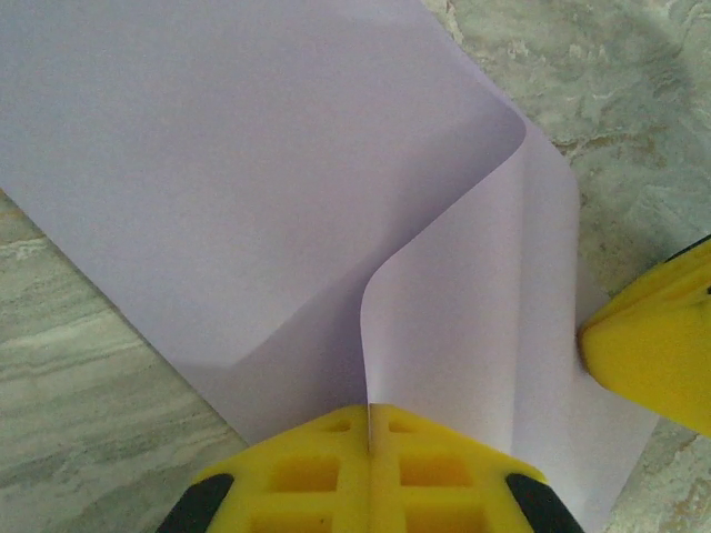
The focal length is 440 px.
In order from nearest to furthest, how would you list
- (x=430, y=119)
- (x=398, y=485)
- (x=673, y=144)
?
(x=398, y=485) < (x=430, y=119) < (x=673, y=144)

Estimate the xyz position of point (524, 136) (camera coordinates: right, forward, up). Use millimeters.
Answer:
(45, 119, 36)

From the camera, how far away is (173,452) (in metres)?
0.08

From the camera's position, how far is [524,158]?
4.66 inches

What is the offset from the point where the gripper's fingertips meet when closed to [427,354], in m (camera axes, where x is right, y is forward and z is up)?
(0.014, 0.010, 0.014)

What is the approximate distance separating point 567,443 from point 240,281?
96mm

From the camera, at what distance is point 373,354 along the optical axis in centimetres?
9.8

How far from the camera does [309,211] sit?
9.4 centimetres

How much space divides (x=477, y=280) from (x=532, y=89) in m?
0.06

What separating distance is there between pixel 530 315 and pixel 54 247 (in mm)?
107

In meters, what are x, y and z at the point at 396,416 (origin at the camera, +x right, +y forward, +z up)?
(0.007, 0.083, -0.029)

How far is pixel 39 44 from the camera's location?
0.08 m

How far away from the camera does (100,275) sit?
0.257 ft

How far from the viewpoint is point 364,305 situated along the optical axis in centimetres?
9.7

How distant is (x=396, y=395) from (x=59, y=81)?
9.1 cm

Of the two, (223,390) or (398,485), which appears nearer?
(398,485)

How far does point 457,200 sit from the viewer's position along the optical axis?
0.11 metres

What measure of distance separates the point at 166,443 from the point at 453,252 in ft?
0.24

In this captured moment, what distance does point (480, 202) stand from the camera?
0.11 m

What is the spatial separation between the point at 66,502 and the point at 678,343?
123mm

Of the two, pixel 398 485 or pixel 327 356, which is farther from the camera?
pixel 327 356

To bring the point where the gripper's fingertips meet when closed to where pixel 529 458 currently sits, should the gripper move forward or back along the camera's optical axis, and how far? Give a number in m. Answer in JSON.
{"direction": "forward", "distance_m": 0.019}

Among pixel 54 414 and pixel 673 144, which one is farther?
pixel 673 144

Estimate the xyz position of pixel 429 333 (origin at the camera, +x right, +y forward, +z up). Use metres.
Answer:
(0.016, 0.103, -0.016)

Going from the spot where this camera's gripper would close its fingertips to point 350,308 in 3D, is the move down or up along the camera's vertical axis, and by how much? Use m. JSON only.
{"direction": "up", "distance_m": 0.026}

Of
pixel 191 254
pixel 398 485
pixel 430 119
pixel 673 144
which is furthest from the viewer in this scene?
pixel 673 144

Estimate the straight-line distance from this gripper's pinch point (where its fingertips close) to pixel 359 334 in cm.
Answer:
2.0
